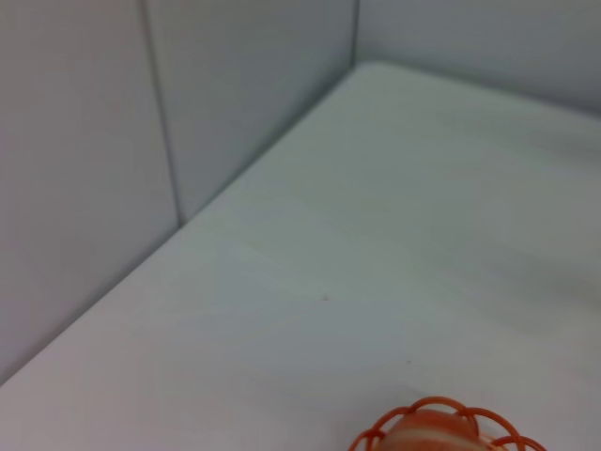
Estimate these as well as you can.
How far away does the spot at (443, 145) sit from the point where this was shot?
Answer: Looks like 23.5 inches.
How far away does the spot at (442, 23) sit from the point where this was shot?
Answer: Looks like 26.5 inches.
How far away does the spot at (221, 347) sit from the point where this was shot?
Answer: Looks like 15.9 inches.
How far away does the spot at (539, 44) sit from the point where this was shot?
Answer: Looks like 25.0 inches.
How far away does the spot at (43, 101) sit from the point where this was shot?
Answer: Looks like 12.8 inches.
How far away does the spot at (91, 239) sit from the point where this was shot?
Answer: Looks like 15.7 inches.
